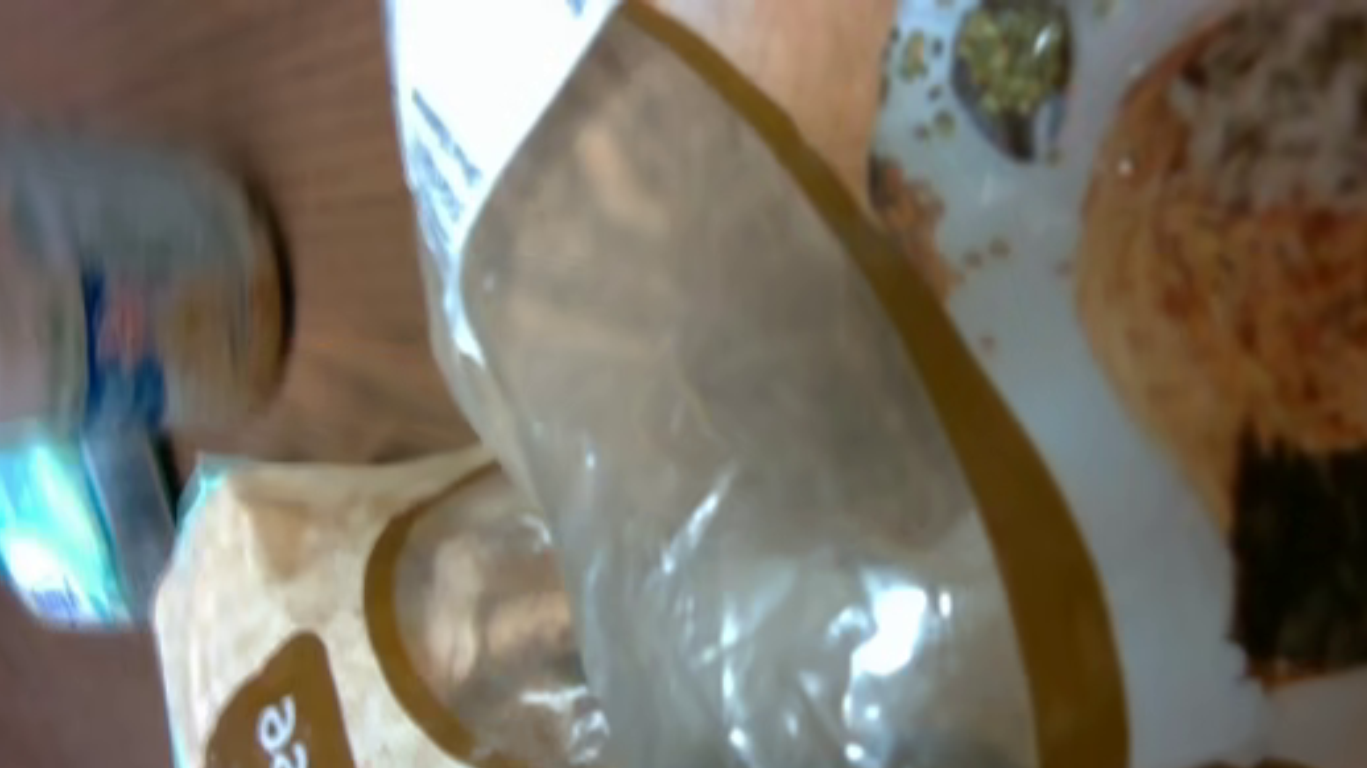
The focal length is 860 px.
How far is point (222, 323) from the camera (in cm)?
18.4
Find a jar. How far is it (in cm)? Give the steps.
Pixel: (101, 294)
Endpoints: (98, 141), (98, 431)
Size in the image = 431 - 141 = 290 px
True size ≈ 5.9 cm
Distance from the camera = focal length · true size / size in the image = 860 · 5.9 / 290 = 17.5 cm
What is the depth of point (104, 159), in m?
0.173
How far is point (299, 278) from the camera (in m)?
0.196
